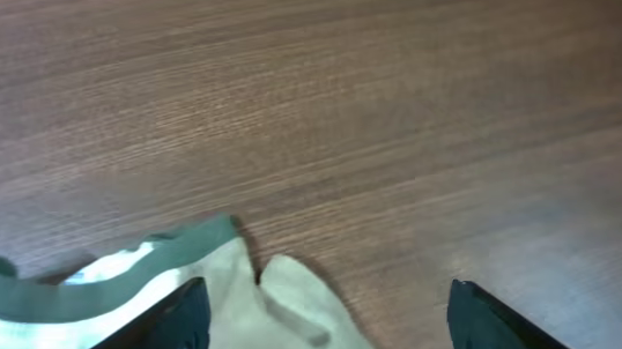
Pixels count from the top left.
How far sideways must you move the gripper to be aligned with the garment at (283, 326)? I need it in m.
Left by 0.026 m.
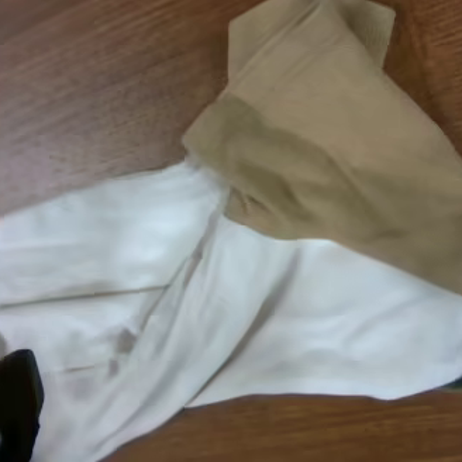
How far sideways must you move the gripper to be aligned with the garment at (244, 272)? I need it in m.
Left by 0.012 m.
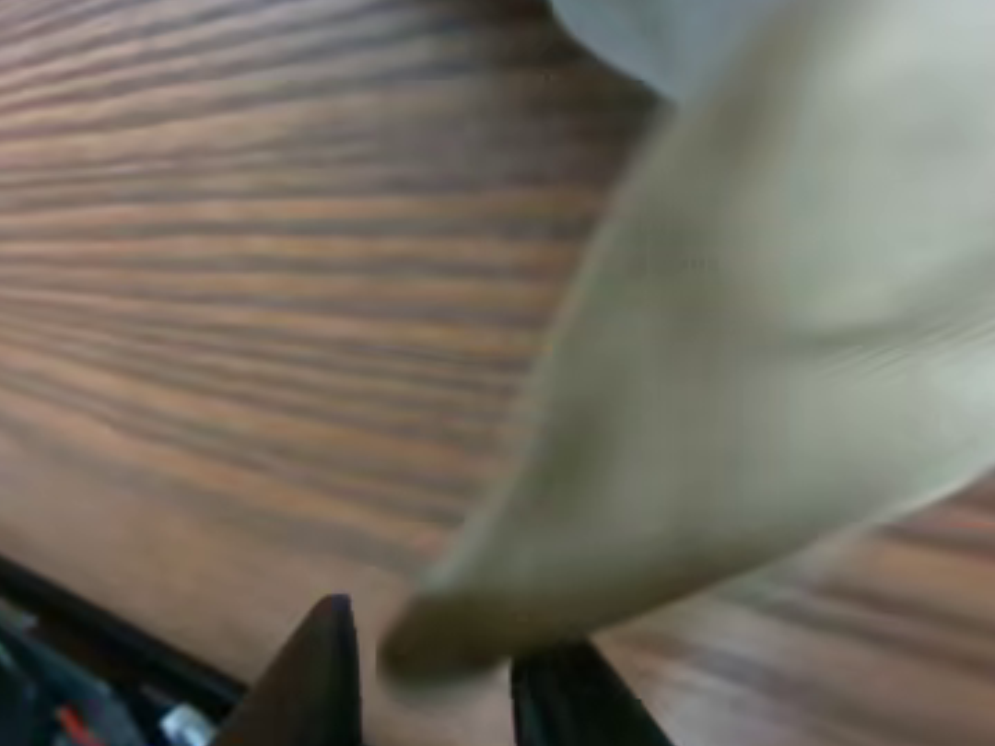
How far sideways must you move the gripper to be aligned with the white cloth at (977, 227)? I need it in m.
Right by 0.056 m.
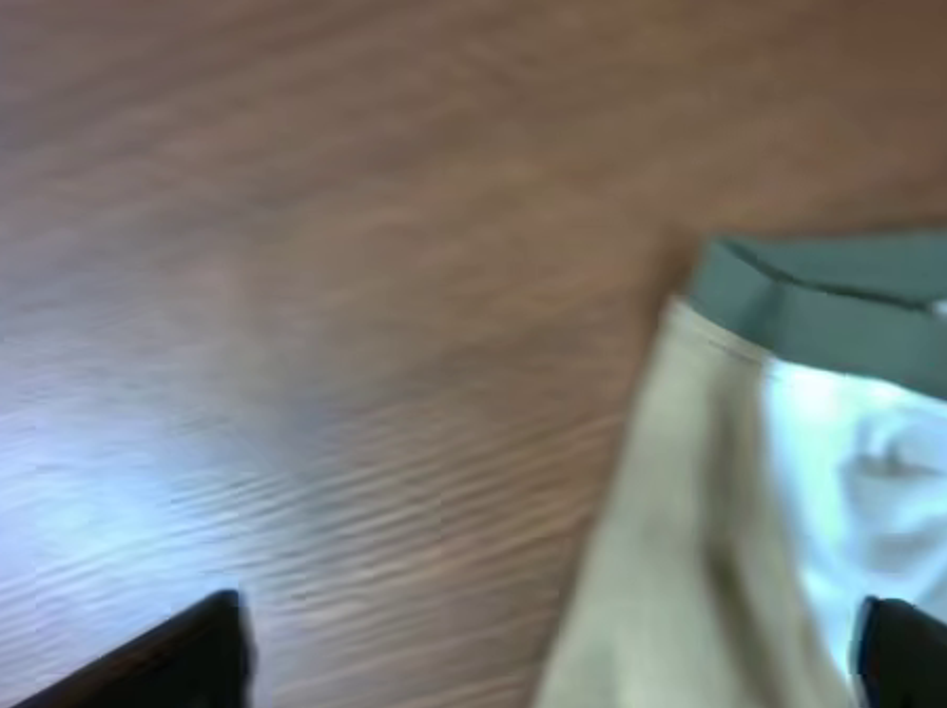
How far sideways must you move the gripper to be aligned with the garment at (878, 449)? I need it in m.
Right by 0.071 m.
